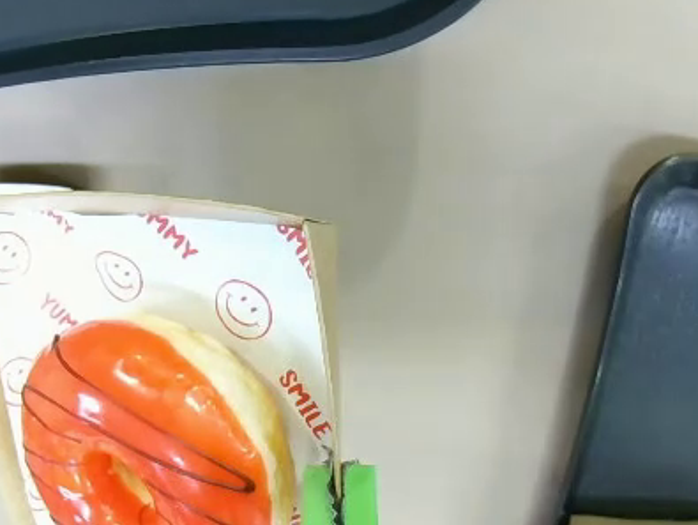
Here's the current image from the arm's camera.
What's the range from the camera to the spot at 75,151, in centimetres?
33.1 centimetres.

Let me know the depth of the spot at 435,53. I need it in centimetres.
29.4 centimetres.

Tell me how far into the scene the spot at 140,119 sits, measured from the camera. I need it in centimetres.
32.1 centimetres.

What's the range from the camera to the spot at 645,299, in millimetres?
311 millimetres.

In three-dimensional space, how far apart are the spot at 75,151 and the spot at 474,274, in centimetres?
22.6 centimetres.

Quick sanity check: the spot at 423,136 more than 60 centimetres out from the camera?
No.

